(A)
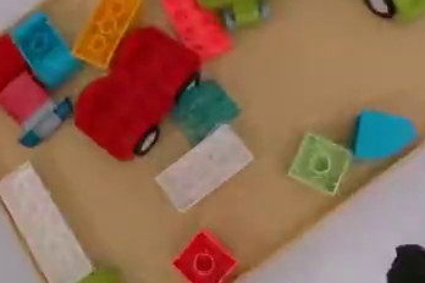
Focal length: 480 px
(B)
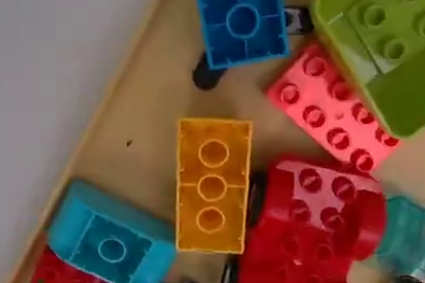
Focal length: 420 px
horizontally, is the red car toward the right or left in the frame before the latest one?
Left
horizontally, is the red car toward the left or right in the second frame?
Right
